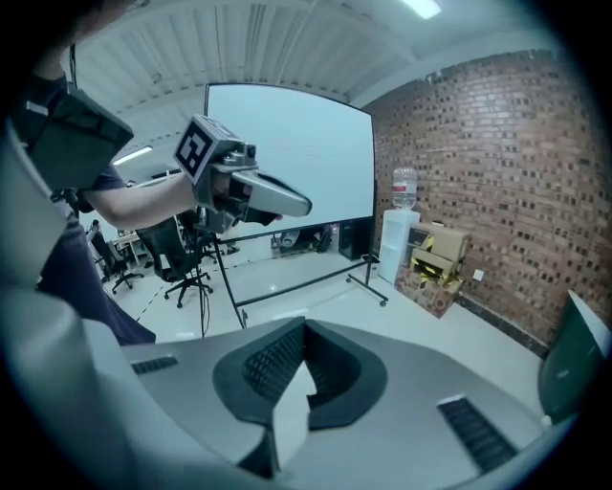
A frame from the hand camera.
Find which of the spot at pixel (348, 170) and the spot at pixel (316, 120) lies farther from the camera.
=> the spot at pixel (348, 170)
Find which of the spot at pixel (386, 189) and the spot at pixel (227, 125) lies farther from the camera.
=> the spot at pixel (386, 189)
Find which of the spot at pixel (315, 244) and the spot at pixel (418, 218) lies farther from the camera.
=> the spot at pixel (315, 244)
